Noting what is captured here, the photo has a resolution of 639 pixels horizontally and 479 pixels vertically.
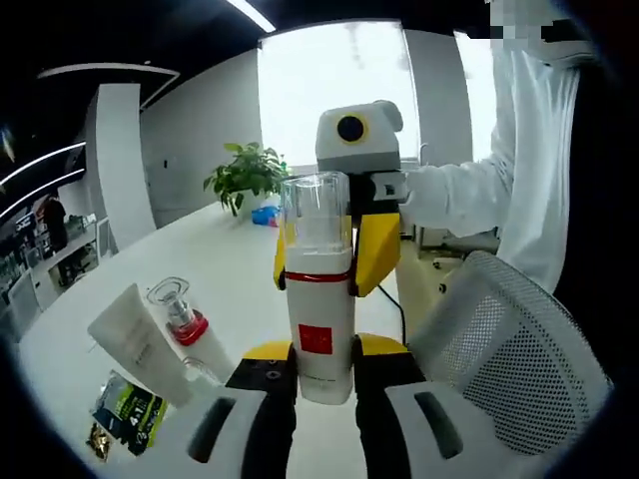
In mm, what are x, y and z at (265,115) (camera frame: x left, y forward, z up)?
(696, 2140, 1480)

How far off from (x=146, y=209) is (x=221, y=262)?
266.1cm

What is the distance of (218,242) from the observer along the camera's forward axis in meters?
0.668

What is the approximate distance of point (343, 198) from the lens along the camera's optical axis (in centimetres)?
8.6

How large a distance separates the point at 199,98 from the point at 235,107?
0.693 meters

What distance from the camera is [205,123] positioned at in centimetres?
218.7

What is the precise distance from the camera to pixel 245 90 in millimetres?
1990

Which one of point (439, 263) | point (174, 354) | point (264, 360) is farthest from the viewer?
point (439, 263)

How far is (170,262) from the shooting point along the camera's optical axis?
54.6 centimetres

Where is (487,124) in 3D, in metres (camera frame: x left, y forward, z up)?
(-1.912, 1.615, 1.341)

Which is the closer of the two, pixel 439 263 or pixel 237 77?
pixel 439 263

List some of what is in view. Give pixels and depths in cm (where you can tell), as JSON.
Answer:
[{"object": "white counter", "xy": [235, 264], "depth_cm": 52.0}, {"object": "red collar", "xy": [193, 332], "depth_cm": 14.7}, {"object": "tall white bottle", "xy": [322, 319], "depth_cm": 8.6}, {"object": "dark sachet", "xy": [125, 411]}, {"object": "white tube", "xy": [141, 344]}]

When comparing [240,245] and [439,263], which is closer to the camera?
[240,245]

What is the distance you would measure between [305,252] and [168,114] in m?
3.715

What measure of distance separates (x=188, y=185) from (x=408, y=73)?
322.0 centimetres

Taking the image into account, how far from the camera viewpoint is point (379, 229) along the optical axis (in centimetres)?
10.0

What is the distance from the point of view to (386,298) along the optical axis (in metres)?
0.363

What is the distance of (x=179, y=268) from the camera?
0.510 metres
